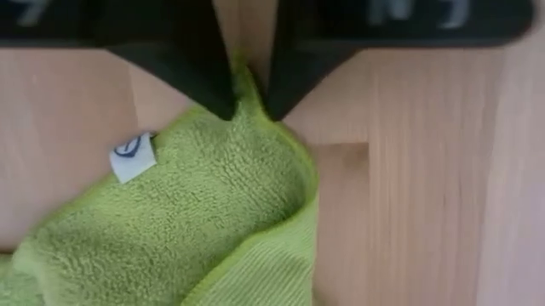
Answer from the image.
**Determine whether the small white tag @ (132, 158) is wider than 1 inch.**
No.

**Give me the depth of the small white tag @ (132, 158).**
Somewhere near 4.1 inches.

